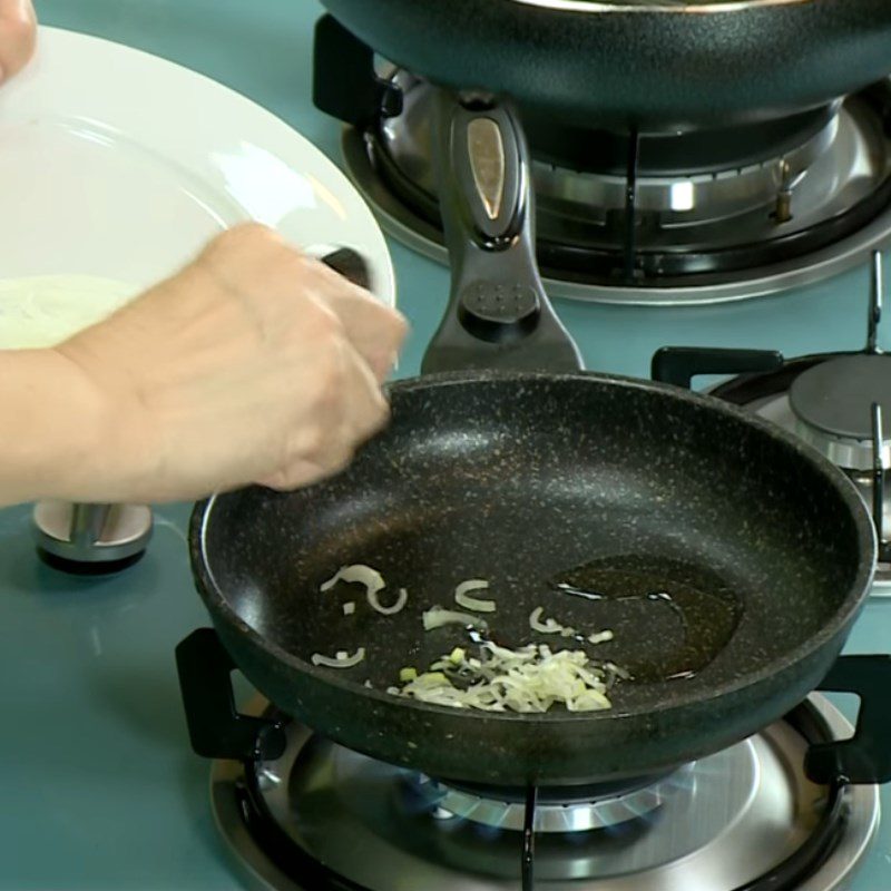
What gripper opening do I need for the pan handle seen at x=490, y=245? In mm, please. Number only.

35

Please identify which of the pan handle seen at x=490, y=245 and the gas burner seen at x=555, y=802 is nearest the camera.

gas burner

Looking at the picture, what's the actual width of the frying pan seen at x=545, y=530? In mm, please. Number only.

253

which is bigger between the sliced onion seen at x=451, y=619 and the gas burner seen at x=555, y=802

gas burner

